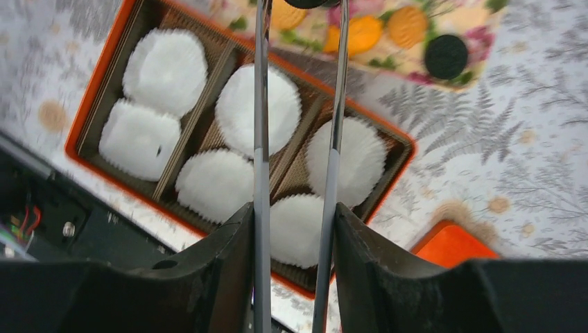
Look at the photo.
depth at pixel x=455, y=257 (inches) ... 14.0
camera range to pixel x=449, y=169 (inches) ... 13.5
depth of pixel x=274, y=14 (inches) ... 12.5
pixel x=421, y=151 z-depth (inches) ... 13.5
